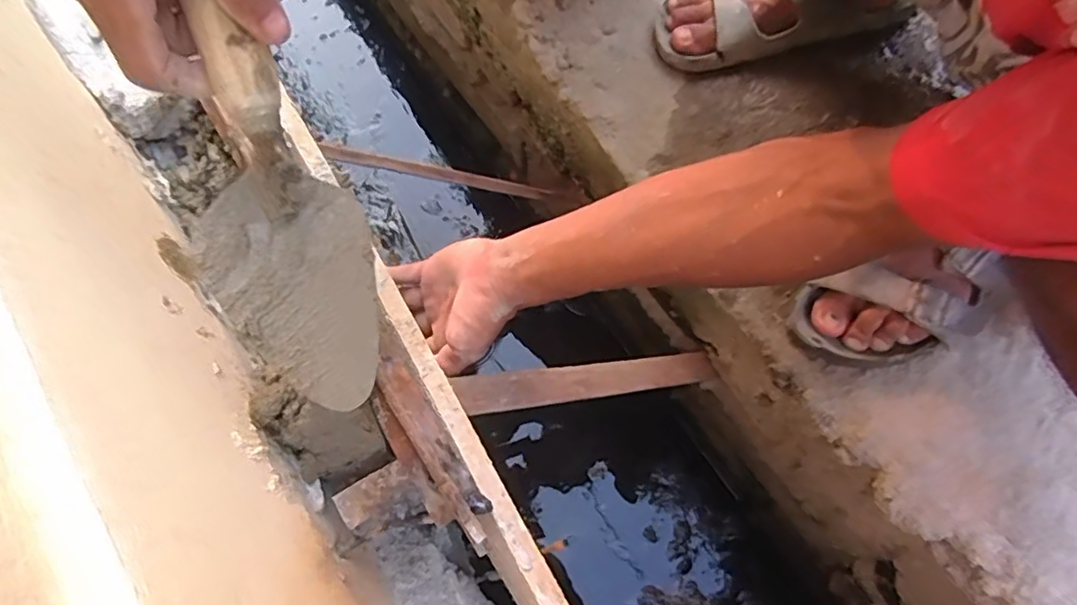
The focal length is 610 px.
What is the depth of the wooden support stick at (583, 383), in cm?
55.7
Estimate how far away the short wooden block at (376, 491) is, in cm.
40.1
